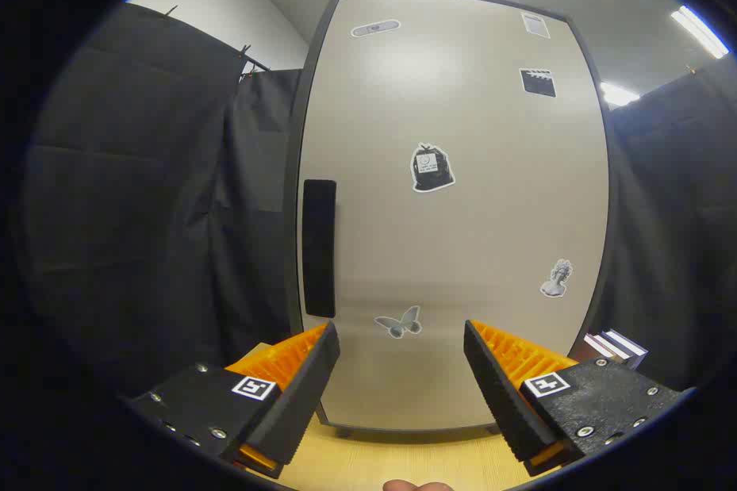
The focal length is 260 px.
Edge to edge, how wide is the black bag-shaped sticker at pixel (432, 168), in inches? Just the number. 1.5
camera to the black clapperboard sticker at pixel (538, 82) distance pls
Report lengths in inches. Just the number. 9.3
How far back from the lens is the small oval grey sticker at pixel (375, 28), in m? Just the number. 0.237
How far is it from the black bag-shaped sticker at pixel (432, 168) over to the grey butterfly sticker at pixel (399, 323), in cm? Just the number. 18.9
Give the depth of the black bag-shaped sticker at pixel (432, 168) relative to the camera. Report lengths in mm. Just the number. 246
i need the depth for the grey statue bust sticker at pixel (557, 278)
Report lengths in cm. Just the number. 25.2
